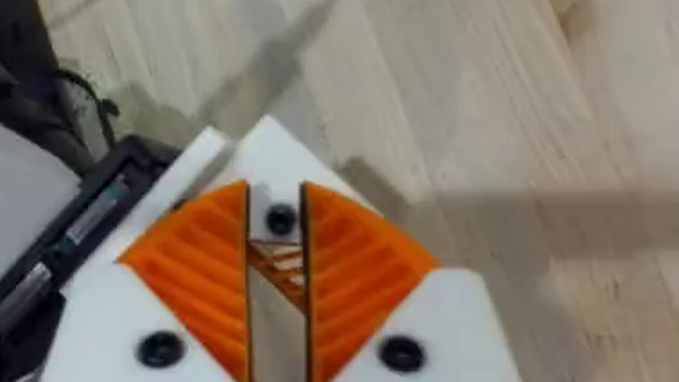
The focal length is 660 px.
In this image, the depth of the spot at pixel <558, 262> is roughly 36.4 cm.
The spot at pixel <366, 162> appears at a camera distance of 38.0 cm.
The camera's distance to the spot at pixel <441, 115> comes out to 37.4 cm.
